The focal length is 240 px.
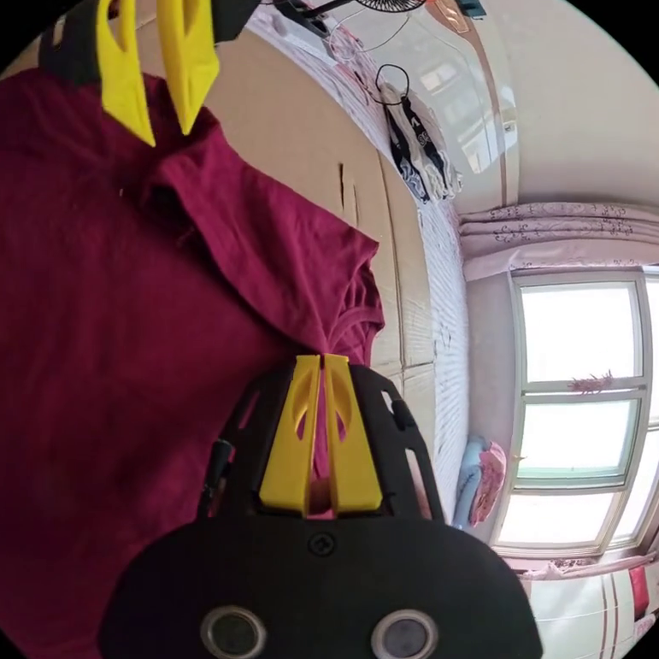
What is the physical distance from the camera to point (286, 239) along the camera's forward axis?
210 mm

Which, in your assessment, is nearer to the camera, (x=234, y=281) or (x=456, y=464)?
(x=234, y=281)

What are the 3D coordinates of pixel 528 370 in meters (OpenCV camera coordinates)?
(2.007, 0.345, 1.919)

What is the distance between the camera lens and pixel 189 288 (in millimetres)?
141

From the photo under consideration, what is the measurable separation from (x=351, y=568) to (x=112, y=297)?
0.158 m

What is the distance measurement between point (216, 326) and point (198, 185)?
0.328ft

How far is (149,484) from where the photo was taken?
0.096 m

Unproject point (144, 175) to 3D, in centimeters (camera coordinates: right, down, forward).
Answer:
(-11.8, -10.6, 11.2)

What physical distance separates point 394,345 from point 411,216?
0.461 m

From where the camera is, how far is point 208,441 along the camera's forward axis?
5.33 inches

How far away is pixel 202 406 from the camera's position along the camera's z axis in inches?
5.44

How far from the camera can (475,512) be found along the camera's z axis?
1331 millimetres

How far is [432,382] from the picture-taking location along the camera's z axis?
67.4 centimetres

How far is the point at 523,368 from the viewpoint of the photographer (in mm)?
1909

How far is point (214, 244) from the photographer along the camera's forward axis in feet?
0.499

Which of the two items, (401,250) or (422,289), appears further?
(422,289)

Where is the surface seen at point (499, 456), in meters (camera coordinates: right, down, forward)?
(1.405, 0.975, 1.496)

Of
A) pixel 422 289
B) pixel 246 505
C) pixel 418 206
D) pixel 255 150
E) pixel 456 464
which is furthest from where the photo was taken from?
pixel 456 464

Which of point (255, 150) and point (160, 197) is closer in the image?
point (160, 197)

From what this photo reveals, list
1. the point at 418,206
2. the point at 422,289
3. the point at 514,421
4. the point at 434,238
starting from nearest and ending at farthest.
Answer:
1. the point at 422,289
2. the point at 418,206
3. the point at 434,238
4. the point at 514,421

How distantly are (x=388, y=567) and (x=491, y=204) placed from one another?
2.517 metres

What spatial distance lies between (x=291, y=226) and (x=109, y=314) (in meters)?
0.167

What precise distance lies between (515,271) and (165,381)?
108.09 inches
